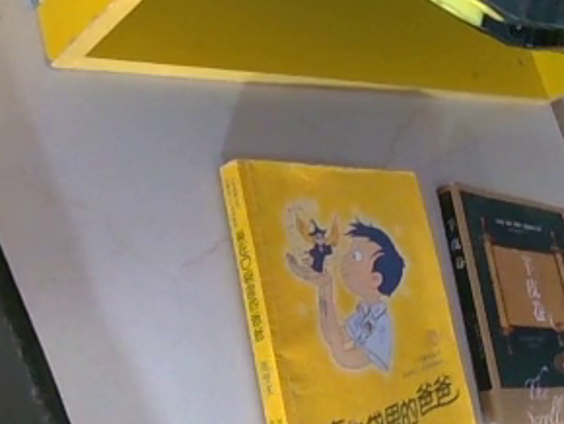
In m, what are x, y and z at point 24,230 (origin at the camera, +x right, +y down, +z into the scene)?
(-0.113, 0.008, 0.326)

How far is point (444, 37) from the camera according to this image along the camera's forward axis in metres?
0.62

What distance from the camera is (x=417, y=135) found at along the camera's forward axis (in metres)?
0.57

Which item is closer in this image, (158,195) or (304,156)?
(158,195)

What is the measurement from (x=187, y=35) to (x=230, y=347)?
17.1cm

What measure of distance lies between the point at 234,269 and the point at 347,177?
0.328 ft

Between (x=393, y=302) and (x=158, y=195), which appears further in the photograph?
(x=393, y=302)

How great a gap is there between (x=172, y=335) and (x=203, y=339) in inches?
0.73

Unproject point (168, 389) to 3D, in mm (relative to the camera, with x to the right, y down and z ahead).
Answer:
(-53, 82, 350)

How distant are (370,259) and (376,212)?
3.2 cm

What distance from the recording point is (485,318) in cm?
52.8

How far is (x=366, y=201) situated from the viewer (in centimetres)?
46.5

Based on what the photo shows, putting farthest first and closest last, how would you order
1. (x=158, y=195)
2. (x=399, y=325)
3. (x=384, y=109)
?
(x=384, y=109) → (x=399, y=325) → (x=158, y=195)

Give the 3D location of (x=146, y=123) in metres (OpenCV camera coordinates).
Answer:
(-0.070, -0.046, 0.394)

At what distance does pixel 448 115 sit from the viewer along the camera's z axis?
0.61 meters

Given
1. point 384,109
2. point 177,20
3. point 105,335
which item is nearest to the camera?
point 105,335

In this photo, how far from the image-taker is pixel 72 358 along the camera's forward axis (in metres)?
0.32

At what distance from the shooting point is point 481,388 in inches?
20.14

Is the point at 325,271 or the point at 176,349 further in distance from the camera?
the point at 325,271

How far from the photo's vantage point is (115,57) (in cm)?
38.0

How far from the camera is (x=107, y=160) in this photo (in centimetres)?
37.0

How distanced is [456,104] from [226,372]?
33.7cm
